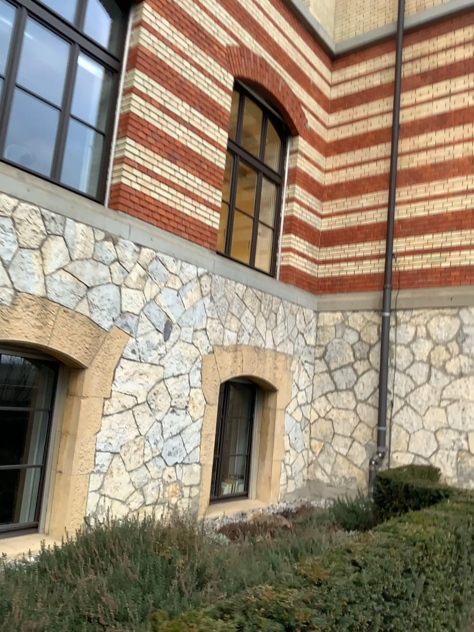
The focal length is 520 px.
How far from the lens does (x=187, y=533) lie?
11.3ft

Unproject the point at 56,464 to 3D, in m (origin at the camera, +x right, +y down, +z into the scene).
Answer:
(-1.65, 1.43, 4.81)

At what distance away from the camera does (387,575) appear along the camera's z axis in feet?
7.49

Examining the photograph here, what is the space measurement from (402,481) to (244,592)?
3306mm

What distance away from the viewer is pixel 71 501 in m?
4.73

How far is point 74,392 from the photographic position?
4898mm

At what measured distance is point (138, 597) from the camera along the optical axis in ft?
8.73

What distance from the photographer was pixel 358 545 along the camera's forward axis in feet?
8.00

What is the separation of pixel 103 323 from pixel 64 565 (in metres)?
2.37

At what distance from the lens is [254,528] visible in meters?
4.45

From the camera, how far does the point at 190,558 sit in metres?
3.15

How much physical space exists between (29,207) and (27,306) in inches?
32.2

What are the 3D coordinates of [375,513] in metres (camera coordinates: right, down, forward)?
(1.27, 1.87, 4.78)

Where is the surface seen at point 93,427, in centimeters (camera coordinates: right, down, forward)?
(-132, 110, 486)

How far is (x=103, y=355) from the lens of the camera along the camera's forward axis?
490 centimetres

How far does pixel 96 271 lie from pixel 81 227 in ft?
1.41
